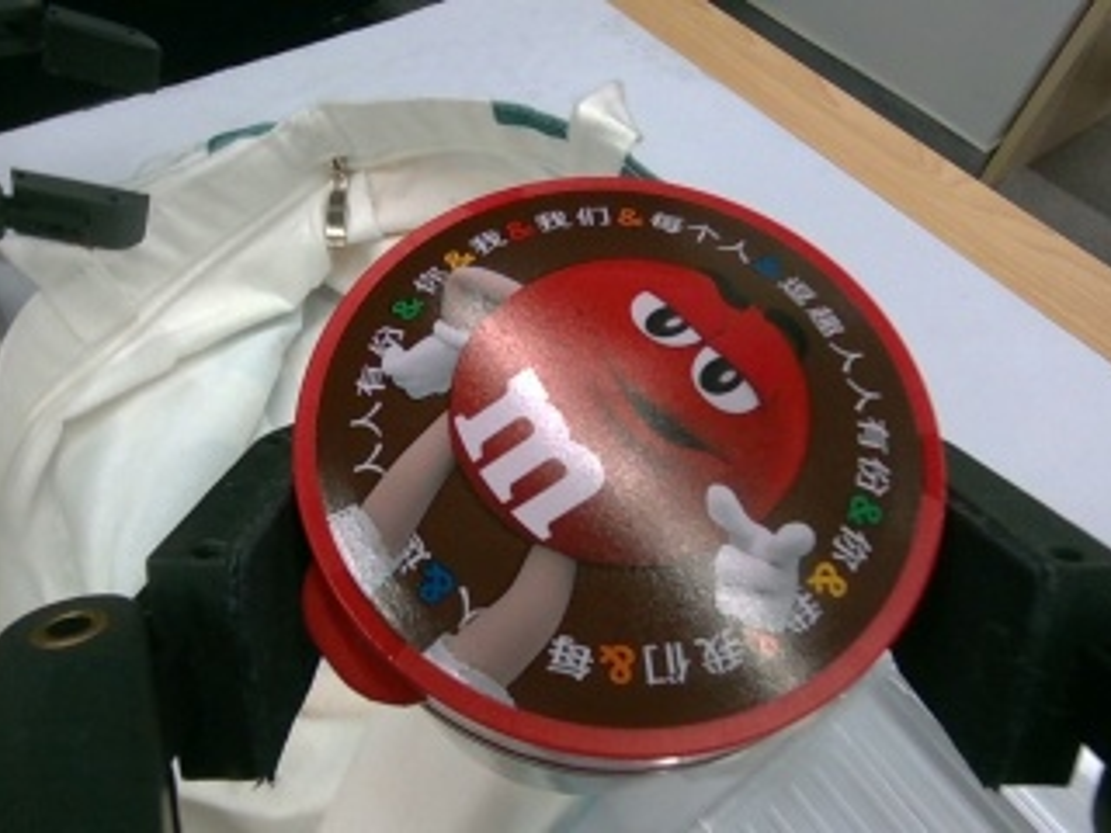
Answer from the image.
Edge to edge, how wide is the candy tub, in cm? 6.7
